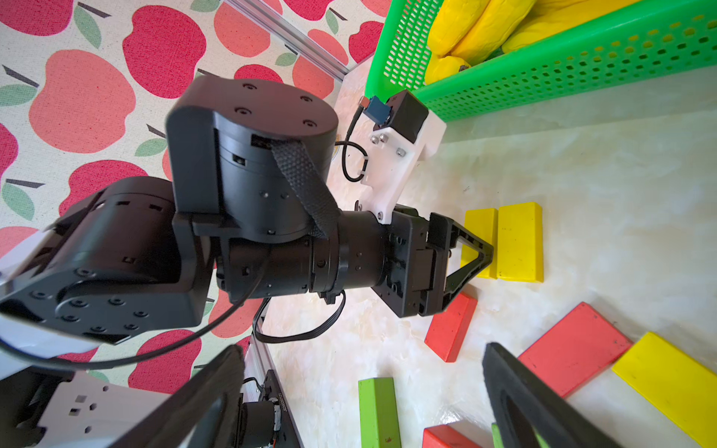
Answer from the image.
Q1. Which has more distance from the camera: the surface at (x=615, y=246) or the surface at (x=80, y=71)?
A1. That would be the surface at (x=80, y=71).

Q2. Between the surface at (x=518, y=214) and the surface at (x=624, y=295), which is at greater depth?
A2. It's the surface at (x=518, y=214).

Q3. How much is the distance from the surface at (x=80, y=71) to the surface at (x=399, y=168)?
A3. Looks like 73.6 centimeters.

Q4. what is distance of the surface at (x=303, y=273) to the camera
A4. 15.7 centimeters, roughly.

